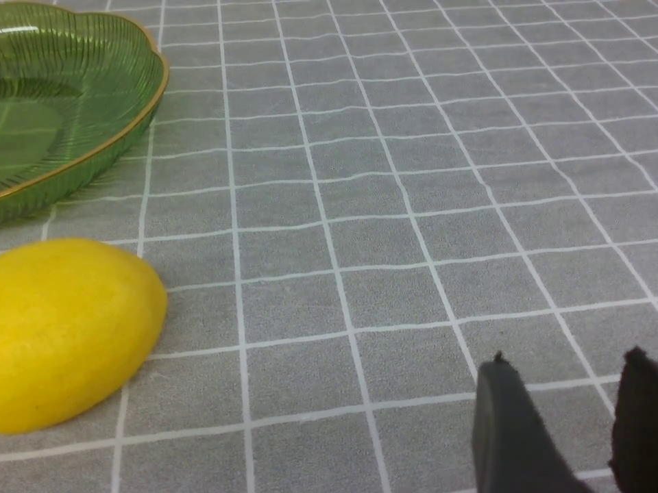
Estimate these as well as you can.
The surface at (135, 183) sits 357 mm from the camera.
Looking at the surface at (484, 129) and the surface at (189, 300), the one further back is the surface at (484, 129).
Of the surface at (111, 61) and the surface at (73, 315), the more distant from the viewpoint is the surface at (111, 61).
